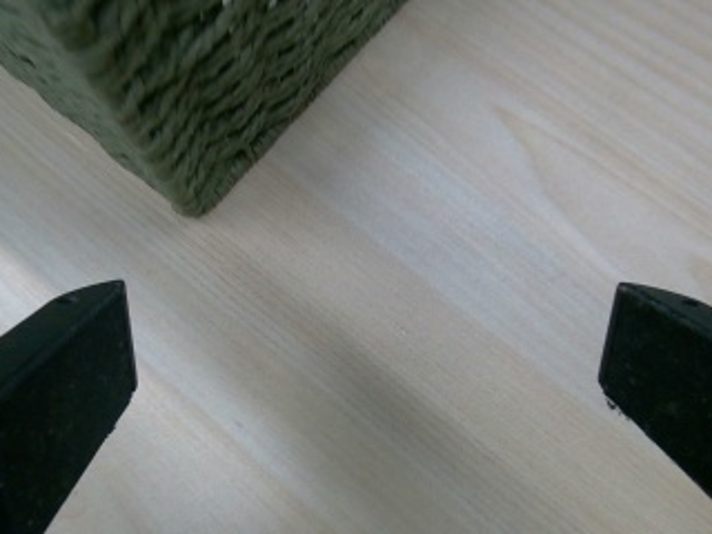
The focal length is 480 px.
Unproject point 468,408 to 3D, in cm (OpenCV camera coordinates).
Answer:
(3.7, 4.7, 16.2)

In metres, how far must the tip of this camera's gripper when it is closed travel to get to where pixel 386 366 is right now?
0.057

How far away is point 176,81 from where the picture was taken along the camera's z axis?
107 mm

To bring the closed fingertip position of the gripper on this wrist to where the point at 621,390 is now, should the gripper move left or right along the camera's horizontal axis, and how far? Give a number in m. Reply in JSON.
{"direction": "right", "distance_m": 0.046}

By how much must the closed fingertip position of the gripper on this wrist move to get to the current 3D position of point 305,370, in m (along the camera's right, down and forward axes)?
(-0.018, 0.026, 0.048)

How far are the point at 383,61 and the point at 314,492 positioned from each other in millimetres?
156

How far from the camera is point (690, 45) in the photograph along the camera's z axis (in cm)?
19.4

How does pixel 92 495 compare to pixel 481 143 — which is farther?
pixel 481 143

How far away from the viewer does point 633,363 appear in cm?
8.6

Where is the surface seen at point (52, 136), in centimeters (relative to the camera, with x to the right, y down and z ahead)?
(-11.4, -4.9, 17.2)

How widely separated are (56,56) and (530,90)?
160 mm

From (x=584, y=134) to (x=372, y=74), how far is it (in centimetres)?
8.2

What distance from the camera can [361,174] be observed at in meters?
0.176

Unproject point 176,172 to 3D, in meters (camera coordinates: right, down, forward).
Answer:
(-0.051, -0.027, 0.134)

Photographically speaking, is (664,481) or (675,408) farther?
(664,481)

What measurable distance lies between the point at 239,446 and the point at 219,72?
0.372 feet

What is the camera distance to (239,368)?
160 mm

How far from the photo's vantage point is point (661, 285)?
0.174m

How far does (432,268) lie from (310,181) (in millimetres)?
53

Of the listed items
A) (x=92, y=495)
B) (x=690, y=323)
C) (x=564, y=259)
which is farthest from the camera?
(x=564, y=259)

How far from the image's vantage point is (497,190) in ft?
0.583

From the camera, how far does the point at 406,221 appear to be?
0.569ft

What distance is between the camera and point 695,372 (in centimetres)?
7.5

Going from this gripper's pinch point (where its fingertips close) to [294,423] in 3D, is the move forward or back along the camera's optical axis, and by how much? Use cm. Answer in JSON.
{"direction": "forward", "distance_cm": 4.5}

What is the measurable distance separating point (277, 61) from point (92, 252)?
0.093m

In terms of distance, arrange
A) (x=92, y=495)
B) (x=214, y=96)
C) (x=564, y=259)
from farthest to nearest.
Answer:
(x=564, y=259), (x=92, y=495), (x=214, y=96)

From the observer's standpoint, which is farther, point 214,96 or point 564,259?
point 564,259
